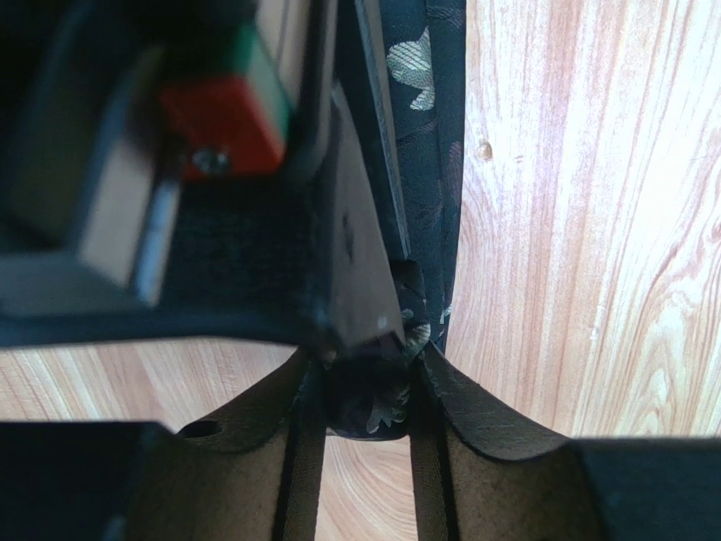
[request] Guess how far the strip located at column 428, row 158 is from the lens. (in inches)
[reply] 4.8 in
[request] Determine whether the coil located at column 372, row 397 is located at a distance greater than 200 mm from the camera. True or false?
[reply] false
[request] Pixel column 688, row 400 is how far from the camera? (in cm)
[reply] 17.2 cm
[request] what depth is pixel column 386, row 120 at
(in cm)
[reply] 9.3 cm
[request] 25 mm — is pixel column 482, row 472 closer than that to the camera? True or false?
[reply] false
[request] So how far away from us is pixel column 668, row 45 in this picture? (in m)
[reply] 0.118 m
